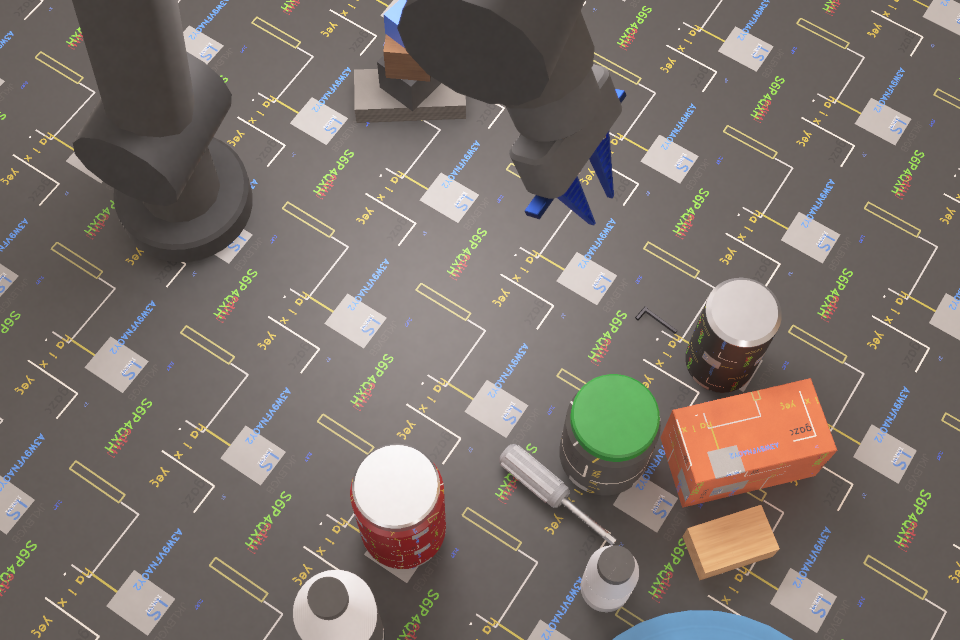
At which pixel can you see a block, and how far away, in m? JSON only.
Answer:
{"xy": [730, 542], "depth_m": 1.135}

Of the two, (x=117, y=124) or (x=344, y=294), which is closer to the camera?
(x=117, y=124)

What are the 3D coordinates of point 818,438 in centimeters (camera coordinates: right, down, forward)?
(29.3, 10.3, 112.2)

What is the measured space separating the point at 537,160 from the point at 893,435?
1.723 feet

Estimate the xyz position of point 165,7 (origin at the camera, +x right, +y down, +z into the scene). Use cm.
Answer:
(-23.3, -23.2, 96.0)

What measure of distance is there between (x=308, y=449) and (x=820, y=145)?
1.985 ft

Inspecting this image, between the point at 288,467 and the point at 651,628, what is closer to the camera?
the point at 651,628

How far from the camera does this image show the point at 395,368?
1.23m

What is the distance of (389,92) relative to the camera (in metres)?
1.32

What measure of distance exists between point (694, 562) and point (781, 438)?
136mm

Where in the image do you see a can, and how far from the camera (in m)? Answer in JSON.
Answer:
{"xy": [732, 334], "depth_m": 1.113}

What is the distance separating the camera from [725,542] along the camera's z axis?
3.723 ft

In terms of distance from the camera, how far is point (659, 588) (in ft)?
3.77

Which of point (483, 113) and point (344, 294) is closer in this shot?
point (344, 294)

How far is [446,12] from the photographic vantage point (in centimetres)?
76.5

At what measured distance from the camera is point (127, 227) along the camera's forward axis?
1248 millimetres

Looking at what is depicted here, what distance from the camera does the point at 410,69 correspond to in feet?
4.12

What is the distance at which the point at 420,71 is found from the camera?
1259 millimetres

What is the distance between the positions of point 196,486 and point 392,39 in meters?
0.46
